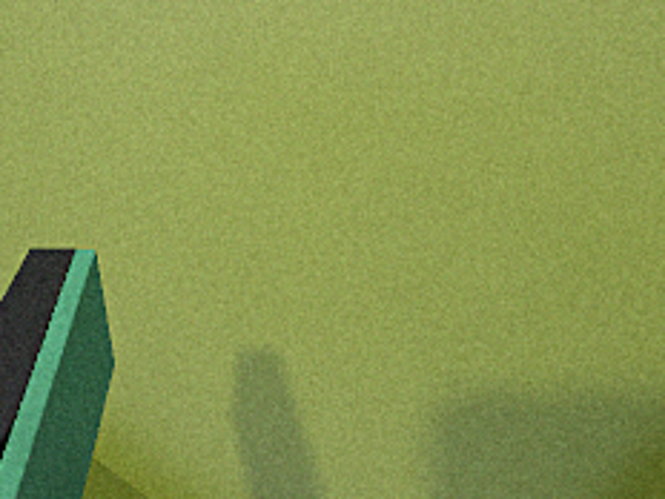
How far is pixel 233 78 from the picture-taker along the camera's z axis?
157 millimetres

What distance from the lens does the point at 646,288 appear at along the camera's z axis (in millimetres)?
164

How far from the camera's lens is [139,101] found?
159 mm

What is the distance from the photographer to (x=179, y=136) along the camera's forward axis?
0.525 ft

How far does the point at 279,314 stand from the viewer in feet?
0.55

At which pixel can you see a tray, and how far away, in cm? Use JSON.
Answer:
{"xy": [382, 121], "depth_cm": 15.8}

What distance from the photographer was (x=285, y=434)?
175 millimetres
